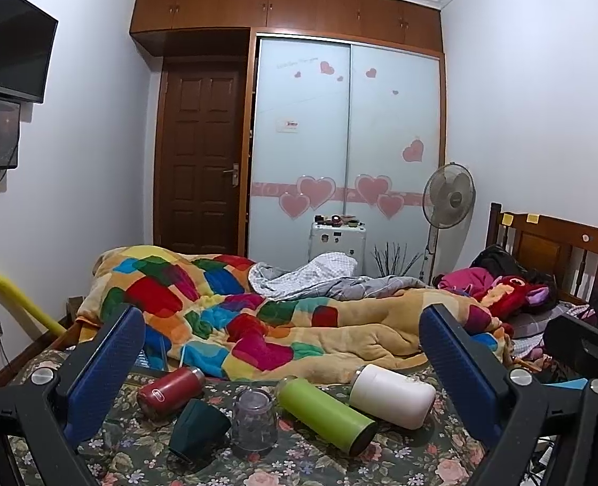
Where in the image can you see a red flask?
[170,391]

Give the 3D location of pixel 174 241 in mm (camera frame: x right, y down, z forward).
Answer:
(-1139, -5, 2880)

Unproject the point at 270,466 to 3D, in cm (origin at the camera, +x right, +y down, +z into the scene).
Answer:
(-3.5, 31.7, 38.5)

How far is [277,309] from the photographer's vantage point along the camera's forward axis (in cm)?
103.7

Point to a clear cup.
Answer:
(255,420)

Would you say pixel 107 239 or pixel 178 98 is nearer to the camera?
pixel 107 239

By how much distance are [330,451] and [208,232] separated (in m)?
2.631

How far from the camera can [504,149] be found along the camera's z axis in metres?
1.564

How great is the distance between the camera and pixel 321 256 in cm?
135.6

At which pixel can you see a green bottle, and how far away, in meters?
(327, 414), 0.436 meters

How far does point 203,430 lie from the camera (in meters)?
0.385

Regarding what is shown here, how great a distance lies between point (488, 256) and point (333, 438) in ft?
4.642

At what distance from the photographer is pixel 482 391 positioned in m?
0.070

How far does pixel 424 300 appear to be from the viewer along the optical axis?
0.897 m

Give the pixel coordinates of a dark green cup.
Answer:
(199, 430)

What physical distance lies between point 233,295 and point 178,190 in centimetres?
198.0

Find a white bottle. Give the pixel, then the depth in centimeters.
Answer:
(391,396), 45.6 centimeters

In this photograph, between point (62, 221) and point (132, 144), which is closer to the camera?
point (62, 221)

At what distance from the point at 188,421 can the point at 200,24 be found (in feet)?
8.151

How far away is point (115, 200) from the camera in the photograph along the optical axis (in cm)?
216.0

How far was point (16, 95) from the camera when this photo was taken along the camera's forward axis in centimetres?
86.4

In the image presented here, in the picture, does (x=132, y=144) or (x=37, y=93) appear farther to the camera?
(x=132, y=144)
